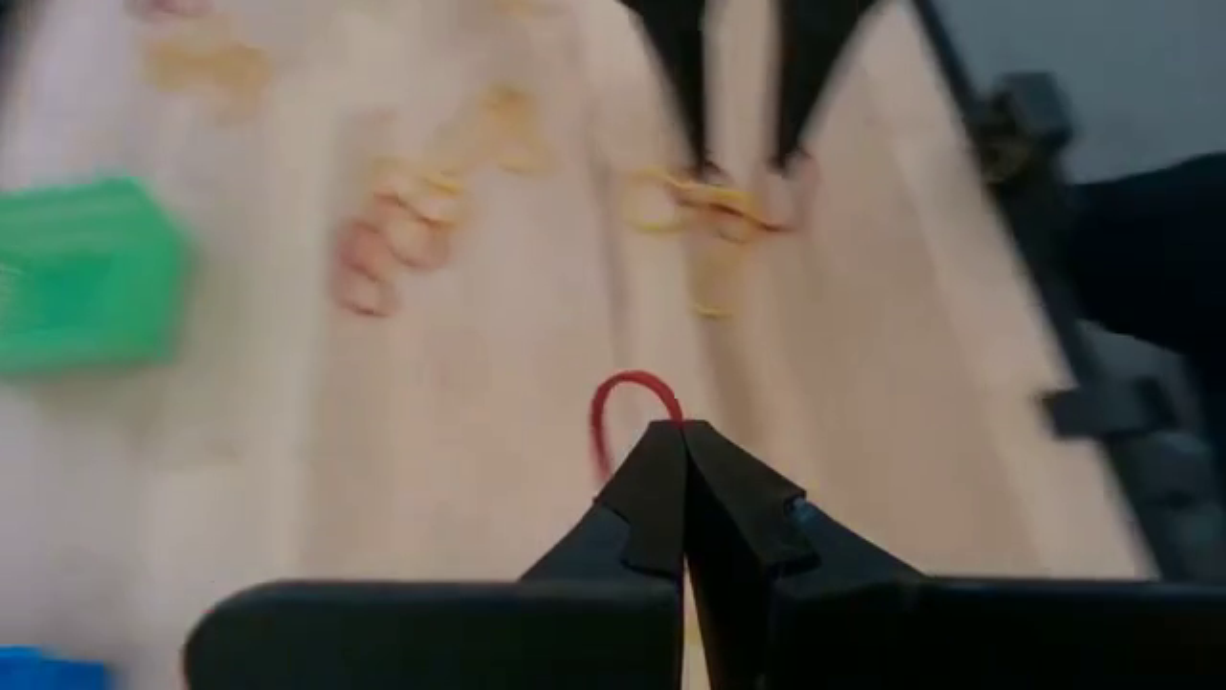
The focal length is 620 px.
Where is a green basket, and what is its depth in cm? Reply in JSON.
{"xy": [90, 238], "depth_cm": 41.2}
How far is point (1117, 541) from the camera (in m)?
0.29
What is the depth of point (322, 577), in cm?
32.7
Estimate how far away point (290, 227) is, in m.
0.42
